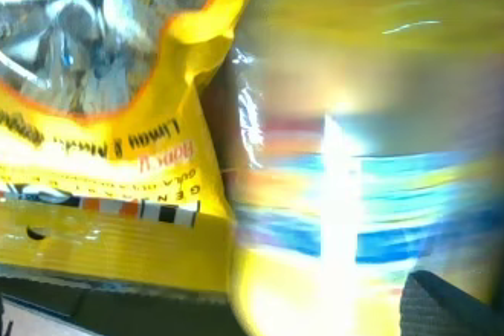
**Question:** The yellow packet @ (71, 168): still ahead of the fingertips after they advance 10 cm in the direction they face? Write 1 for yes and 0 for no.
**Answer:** 0

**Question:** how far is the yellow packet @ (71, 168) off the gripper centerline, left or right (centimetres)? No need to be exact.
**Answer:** Left: 3 cm.

